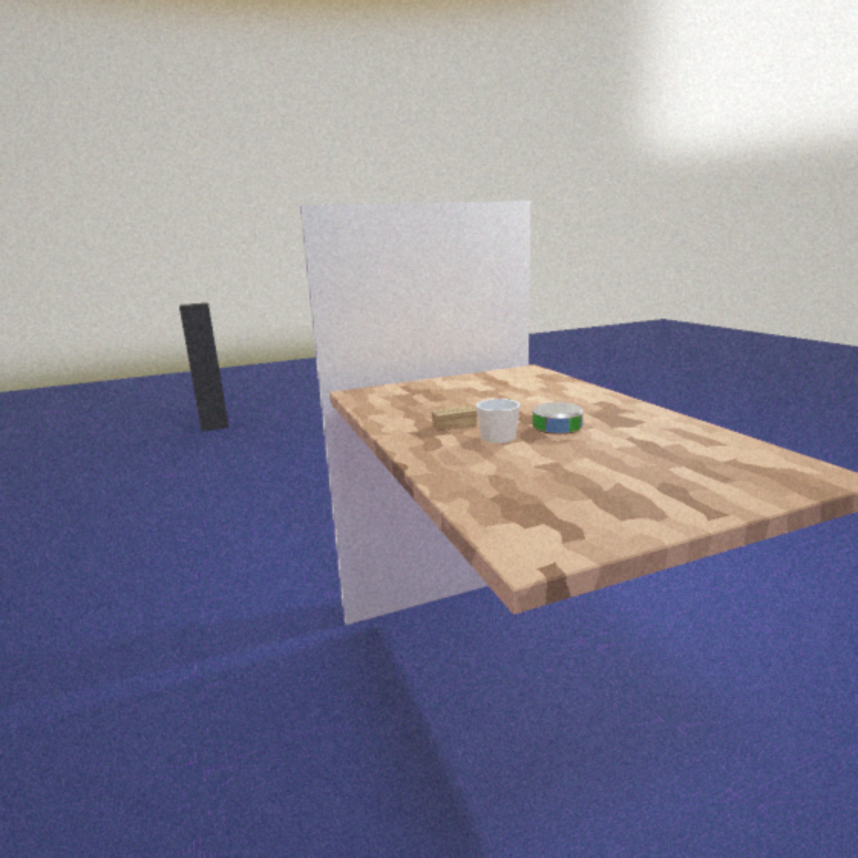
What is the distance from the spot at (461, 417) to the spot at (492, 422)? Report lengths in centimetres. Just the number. 9.8
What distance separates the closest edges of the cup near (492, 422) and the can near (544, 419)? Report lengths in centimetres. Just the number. 3.8
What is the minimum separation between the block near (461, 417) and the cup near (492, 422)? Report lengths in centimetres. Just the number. 3.6
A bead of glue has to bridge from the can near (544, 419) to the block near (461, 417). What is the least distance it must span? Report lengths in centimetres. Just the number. 9.7
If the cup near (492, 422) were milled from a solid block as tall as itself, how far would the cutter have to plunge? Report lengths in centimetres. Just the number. 5.4
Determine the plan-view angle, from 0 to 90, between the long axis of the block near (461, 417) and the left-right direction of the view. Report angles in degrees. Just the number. 15
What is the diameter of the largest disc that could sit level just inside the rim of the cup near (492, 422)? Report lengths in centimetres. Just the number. 6.5
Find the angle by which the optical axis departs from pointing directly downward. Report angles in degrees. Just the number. 72
